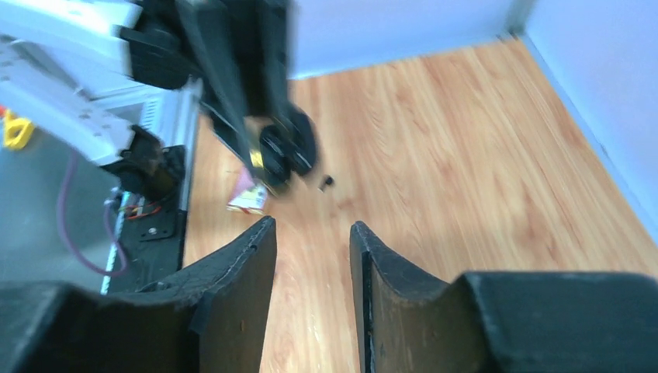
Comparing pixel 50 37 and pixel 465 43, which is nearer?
pixel 50 37

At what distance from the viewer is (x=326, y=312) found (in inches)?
19.01

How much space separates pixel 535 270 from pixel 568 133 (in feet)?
0.876

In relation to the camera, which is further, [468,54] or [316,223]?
[468,54]

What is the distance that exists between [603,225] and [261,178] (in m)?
0.533

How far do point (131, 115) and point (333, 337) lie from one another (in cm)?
65.1

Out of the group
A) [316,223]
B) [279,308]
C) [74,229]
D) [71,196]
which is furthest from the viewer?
[71,196]

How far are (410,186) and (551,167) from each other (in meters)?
0.233

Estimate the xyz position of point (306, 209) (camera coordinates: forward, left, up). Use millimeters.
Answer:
(573, 33, -43)

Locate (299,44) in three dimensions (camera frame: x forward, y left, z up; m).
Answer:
(0.747, 0.060, 0.314)

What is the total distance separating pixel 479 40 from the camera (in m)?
0.741

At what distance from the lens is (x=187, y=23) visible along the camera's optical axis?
8.51 inches

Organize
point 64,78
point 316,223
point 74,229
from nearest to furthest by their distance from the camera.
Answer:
point 316,223
point 74,229
point 64,78

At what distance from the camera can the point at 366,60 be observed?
746mm

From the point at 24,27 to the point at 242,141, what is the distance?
0.283 meters

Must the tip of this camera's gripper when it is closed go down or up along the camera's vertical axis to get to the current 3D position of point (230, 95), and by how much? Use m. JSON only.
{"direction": "up", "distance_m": 0.079}

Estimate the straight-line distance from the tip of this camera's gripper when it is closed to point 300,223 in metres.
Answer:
0.415

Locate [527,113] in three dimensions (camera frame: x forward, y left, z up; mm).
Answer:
(608, -371, 131)

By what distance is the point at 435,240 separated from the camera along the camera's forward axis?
51.4 cm

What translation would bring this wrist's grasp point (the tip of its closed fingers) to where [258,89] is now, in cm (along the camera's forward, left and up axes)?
(11.5, 4.7, 9.3)

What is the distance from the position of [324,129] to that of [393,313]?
2.017ft

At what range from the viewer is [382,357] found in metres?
0.067

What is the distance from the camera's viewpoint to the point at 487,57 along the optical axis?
2.263 feet

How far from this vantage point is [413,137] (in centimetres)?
61.4

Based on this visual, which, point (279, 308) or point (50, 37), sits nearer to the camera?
point (50, 37)

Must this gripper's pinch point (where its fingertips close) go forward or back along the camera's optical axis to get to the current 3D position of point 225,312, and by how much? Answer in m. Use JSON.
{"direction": "back", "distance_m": 0.076}

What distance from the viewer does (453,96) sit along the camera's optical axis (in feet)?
2.133
